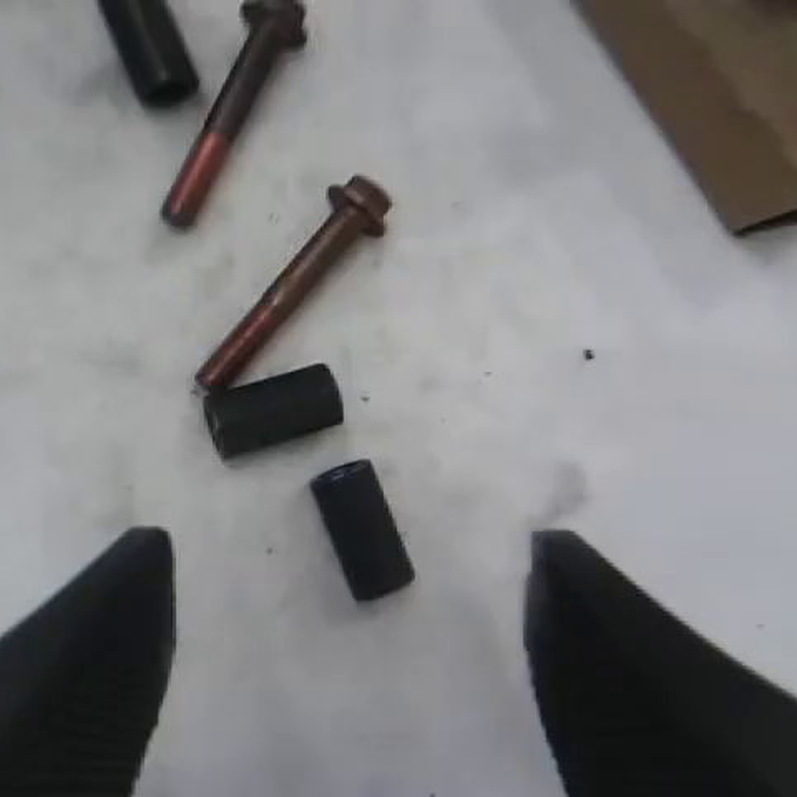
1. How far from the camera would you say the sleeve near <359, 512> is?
around 9 inches
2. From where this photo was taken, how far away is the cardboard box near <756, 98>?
around 11 inches
